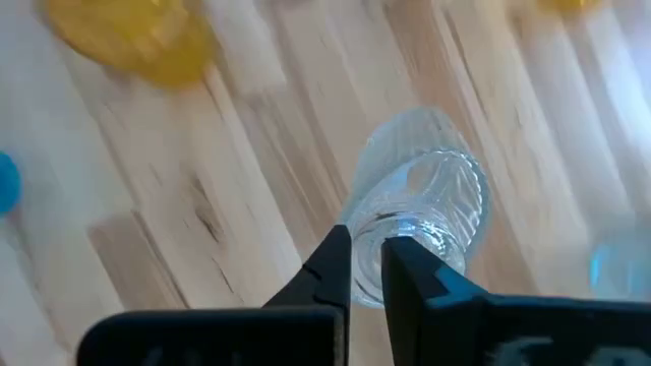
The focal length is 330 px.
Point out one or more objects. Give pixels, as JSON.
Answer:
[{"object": "clear ribbed vase", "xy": [422, 193]}]

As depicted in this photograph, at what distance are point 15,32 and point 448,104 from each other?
314 millimetres

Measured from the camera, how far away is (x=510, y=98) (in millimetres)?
262

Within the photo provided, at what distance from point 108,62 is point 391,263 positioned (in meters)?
0.26

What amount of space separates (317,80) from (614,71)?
9.64 inches

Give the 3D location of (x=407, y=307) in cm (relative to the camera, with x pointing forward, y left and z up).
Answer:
(6.7, -1.5, -2.5)

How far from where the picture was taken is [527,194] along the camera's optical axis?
265mm

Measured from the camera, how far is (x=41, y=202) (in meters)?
0.23

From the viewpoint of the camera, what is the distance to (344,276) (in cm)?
7.0

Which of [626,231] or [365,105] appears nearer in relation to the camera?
[365,105]

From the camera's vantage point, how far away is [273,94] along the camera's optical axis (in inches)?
9.62

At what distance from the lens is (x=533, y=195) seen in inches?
10.44

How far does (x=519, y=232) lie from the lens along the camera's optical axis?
0.869 feet

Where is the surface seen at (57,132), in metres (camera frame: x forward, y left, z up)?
(0.231, 0.194, 0.036)

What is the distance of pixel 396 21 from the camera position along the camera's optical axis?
252 millimetres

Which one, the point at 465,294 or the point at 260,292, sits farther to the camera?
the point at 260,292

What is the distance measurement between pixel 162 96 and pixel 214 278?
13.8 centimetres
